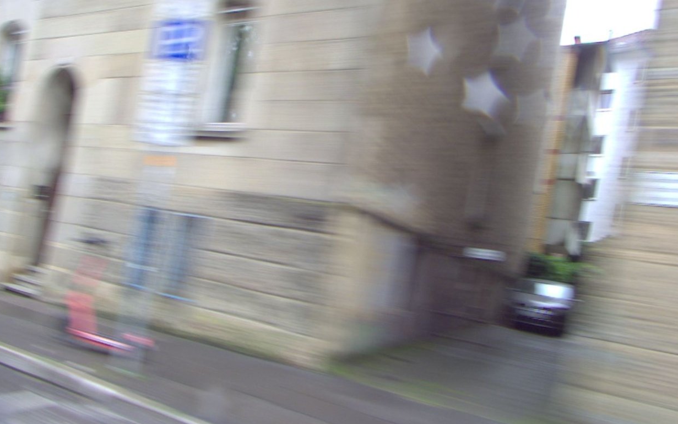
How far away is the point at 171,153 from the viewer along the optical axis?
539 centimetres

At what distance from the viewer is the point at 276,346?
6662 millimetres

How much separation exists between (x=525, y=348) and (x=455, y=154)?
456 centimetres

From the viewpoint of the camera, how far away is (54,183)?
10.3 m

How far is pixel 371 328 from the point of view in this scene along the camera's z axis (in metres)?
7.95

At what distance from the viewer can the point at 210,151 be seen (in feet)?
25.6

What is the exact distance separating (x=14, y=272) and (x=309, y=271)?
6554mm

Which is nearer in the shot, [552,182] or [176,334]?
[176,334]

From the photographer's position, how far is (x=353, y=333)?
7439 millimetres

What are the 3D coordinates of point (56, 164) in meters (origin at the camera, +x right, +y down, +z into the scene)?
(-5.50, -0.90, 10.31)

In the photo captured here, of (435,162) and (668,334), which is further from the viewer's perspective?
(435,162)

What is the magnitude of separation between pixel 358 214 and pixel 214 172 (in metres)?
2.16

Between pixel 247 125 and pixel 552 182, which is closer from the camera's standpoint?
pixel 247 125

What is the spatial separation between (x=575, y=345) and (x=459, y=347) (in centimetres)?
634

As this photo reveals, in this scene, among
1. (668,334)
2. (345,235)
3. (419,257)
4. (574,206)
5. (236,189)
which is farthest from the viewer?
(574,206)

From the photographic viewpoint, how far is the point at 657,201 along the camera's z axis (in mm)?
5224

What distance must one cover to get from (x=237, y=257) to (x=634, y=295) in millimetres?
4569

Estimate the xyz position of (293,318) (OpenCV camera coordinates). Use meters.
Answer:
(-0.57, 1.28, 6.66)

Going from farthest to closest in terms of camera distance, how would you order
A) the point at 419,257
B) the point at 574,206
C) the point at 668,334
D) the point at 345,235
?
the point at 574,206 > the point at 419,257 > the point at 345,235 > the point at 668,334

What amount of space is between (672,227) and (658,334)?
0.94 meters

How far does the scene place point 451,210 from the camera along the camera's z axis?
1091 cm

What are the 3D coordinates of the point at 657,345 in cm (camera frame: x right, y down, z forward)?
(283, 116, 499)

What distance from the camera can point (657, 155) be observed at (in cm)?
529
